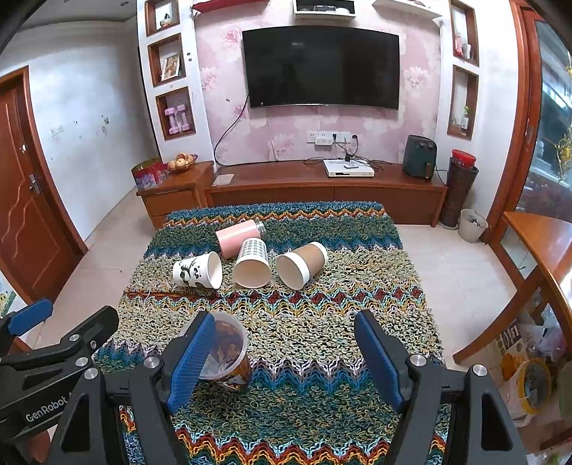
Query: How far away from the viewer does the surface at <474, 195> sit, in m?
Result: Around 1.528 m.
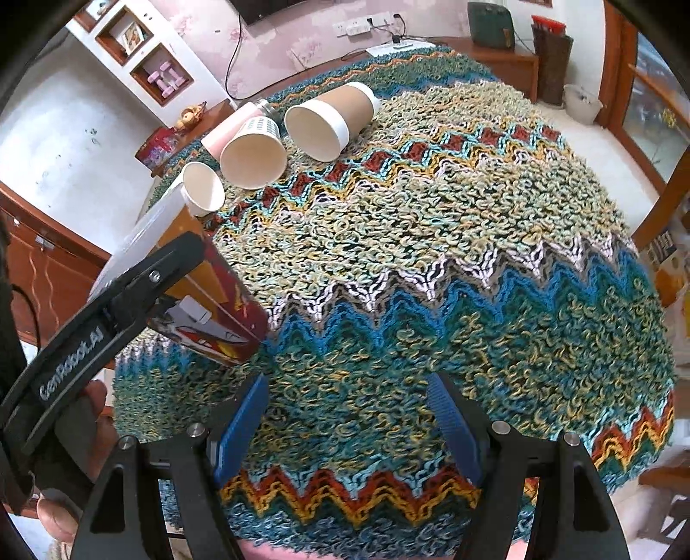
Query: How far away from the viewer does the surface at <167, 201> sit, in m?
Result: Around 0.101 m.
